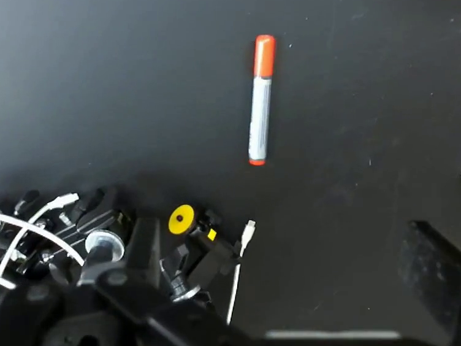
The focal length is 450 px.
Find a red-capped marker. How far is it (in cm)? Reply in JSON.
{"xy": [261, 100], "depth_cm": 44.6}
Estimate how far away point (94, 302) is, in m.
0.112
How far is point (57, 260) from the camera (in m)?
0.468
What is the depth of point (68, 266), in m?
0.469
